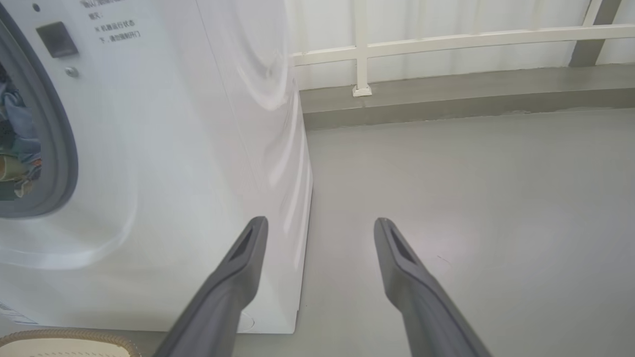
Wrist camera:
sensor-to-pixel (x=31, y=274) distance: 354 millimeters
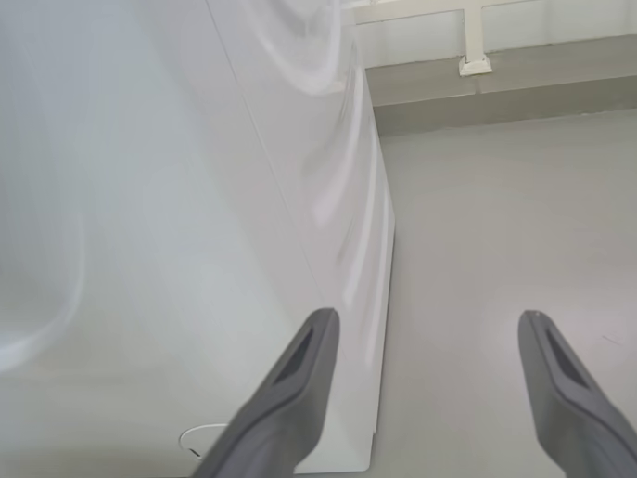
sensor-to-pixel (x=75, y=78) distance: 224 millimeters
